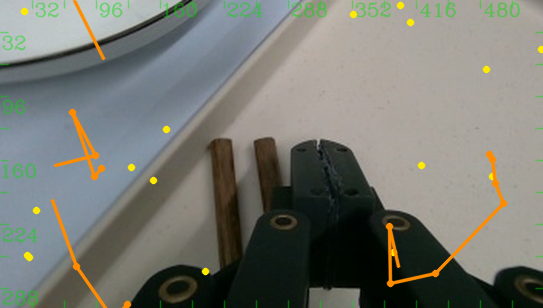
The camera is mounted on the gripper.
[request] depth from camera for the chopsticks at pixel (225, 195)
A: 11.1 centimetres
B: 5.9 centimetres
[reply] A
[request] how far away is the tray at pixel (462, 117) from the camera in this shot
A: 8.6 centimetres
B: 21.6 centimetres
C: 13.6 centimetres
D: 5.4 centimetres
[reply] C
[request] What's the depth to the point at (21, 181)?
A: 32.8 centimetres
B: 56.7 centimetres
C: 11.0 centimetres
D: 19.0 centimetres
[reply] C
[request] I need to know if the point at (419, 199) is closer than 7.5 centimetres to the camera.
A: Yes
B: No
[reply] B
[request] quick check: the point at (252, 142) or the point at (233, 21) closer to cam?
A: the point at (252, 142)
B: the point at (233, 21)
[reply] A
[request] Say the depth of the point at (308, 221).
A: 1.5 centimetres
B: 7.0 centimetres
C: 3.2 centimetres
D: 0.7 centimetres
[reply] B
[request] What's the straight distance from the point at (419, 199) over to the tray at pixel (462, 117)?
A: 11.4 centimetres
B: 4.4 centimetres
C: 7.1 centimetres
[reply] B
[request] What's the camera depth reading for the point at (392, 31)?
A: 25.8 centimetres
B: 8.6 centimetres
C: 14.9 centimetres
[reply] C
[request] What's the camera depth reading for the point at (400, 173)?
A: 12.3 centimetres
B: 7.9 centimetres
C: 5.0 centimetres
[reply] A
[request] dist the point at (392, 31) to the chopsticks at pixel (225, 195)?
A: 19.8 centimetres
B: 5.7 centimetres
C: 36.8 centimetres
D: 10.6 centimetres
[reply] D
